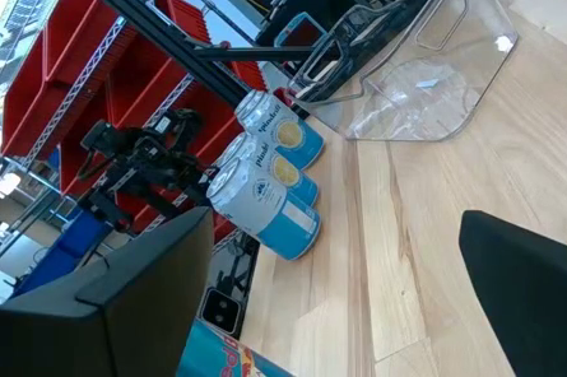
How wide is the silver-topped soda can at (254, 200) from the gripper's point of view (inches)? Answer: Close to 2.5 inches.
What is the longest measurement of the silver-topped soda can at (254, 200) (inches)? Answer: It's 5.0 inches long.
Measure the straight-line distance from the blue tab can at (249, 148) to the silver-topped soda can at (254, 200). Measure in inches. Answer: Roughly 3.2 inches.
